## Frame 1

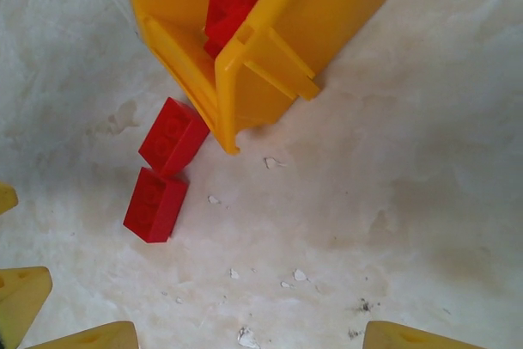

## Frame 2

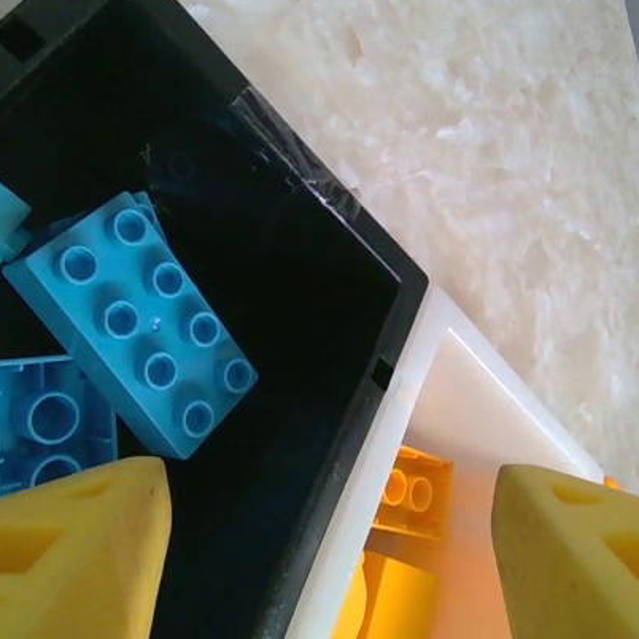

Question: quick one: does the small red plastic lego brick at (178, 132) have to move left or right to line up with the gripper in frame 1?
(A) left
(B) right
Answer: B

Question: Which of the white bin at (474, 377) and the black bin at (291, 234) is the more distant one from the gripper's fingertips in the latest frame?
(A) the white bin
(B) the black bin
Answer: A

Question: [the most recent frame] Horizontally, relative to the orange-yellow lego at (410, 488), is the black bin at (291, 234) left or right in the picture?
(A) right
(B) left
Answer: B

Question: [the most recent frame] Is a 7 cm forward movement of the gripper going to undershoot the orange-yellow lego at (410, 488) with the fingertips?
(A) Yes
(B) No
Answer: A

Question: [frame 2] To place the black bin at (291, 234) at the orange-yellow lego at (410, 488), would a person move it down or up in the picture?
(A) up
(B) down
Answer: B

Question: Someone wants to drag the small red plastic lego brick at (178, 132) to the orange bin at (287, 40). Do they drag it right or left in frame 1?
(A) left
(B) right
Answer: B

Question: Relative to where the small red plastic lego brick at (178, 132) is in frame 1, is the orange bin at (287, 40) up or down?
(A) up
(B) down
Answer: A

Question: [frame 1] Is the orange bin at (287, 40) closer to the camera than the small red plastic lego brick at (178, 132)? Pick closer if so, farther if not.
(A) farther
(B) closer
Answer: B

